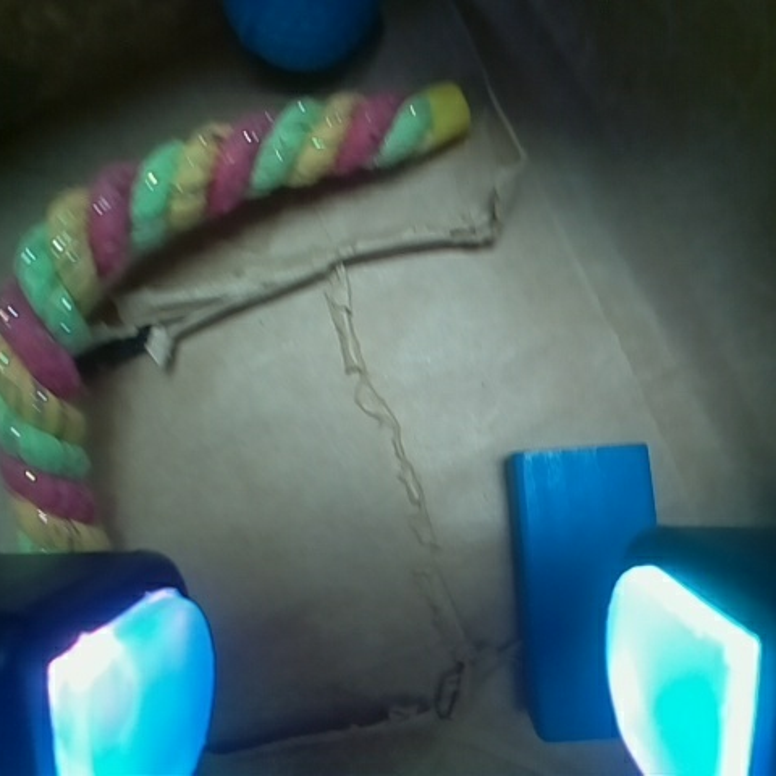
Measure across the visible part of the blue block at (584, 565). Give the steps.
True size ≈ 6.2 cm
Edges: (577, 449), (595, 739)
Size in pixels = sqrt((595 - 577)^2 + (739 - 449)^2) = 291 px
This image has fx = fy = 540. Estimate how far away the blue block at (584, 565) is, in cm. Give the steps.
Depth = focal length * true size / size in pixels = 540 * 6.2 / 291 = 11.5 cm
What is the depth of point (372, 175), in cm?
13.9
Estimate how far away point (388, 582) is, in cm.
13.1
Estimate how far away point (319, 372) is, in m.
0.137
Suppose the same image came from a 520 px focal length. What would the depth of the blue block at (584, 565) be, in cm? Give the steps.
Depth = focal length * true size / size in pixels = 520 * 6.2 / 291 = 11.1 cm
